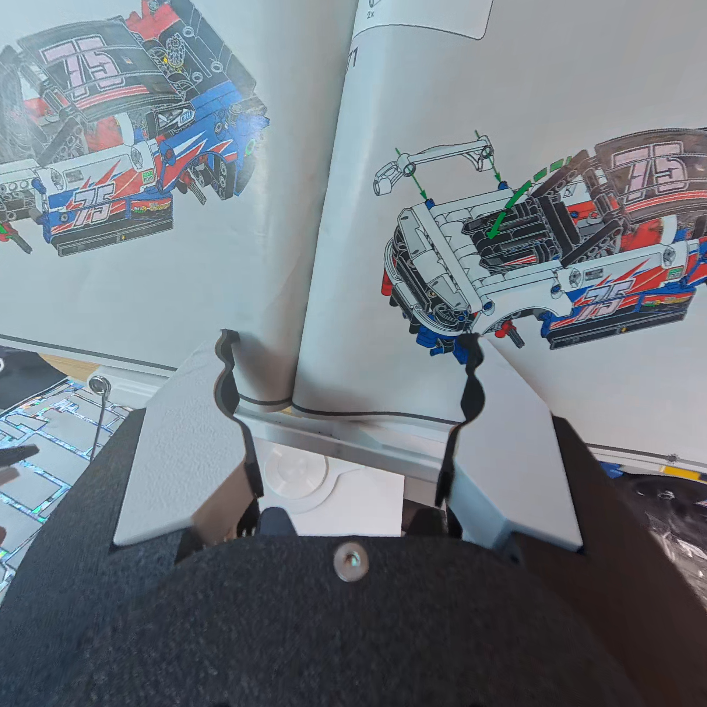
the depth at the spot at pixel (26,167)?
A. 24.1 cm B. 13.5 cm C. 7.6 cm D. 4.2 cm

B. 13.5 cm

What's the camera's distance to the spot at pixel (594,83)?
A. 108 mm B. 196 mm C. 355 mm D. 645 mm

A. 108 mm

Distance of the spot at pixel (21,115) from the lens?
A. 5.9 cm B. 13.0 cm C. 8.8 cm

B. 13.0 cm

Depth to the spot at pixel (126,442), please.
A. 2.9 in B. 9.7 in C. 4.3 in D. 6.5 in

A. 2.9 in

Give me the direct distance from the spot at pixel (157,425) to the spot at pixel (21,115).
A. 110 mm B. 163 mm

B. 163 mm

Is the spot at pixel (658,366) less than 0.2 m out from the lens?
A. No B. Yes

B. Yes

